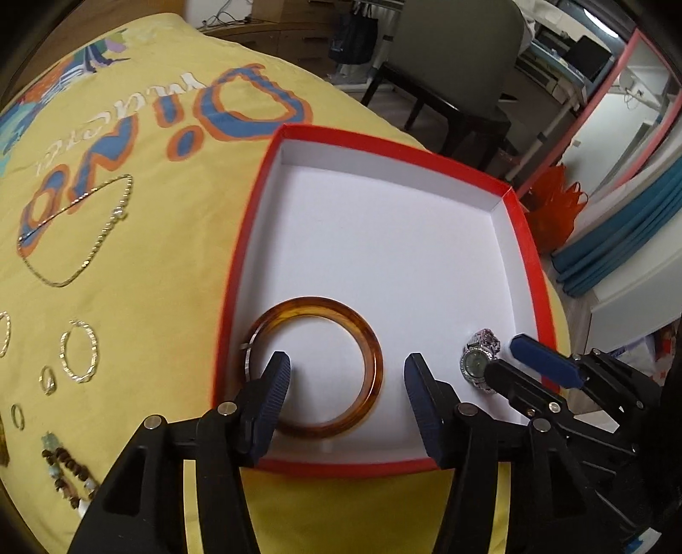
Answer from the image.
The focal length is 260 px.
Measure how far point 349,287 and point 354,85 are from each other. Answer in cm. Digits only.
170.2
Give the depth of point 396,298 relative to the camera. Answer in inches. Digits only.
6.5
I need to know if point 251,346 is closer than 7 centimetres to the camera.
no
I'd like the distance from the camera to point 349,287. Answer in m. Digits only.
0.159
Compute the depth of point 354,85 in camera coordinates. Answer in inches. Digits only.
50.3
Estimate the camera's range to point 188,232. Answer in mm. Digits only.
145
